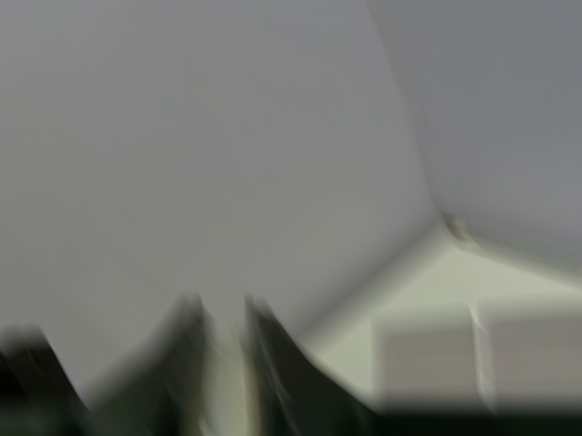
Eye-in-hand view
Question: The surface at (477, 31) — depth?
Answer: 61.9 cm

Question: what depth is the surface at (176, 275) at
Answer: 67.0 cm

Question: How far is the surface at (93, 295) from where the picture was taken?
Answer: 61.9 cm

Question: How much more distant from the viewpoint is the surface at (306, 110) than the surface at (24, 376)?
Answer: 51.3 cm

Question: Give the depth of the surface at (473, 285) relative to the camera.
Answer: 74.6 cm

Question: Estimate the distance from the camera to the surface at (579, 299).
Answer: 66.1 cm

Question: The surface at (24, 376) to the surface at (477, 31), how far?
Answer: 57.7 cm

